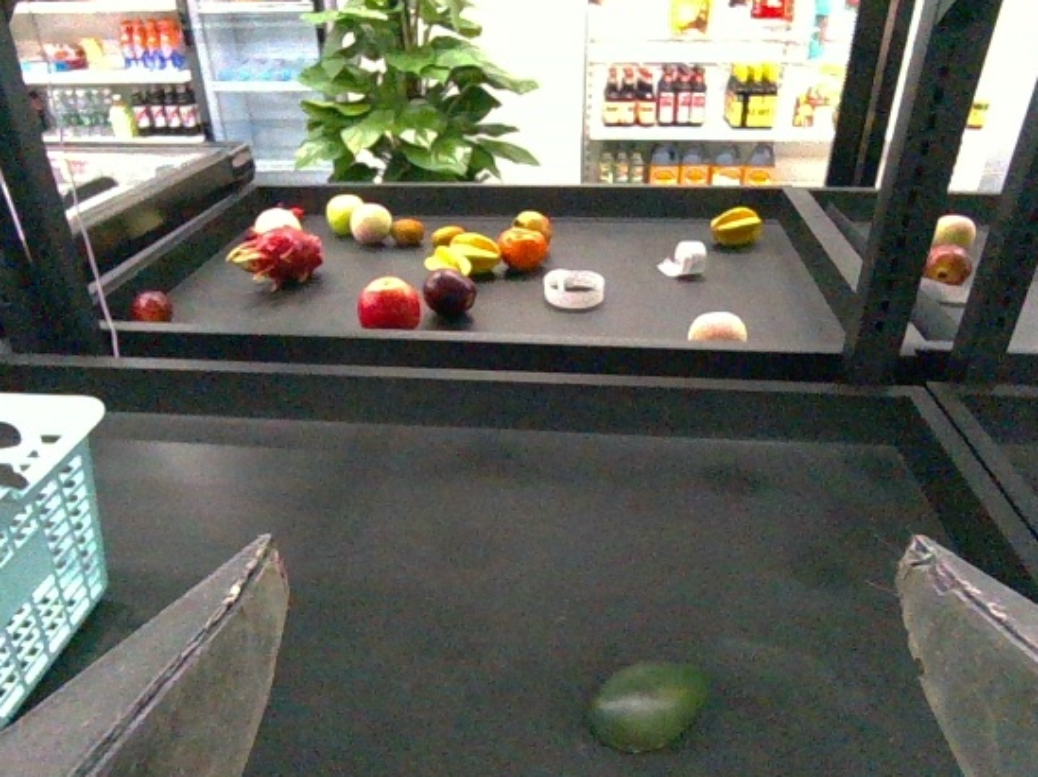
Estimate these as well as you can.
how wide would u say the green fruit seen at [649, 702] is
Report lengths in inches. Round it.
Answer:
3
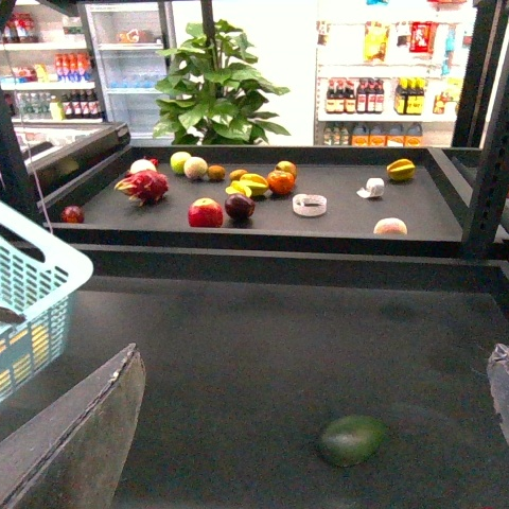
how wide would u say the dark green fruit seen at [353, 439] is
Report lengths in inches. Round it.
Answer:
3
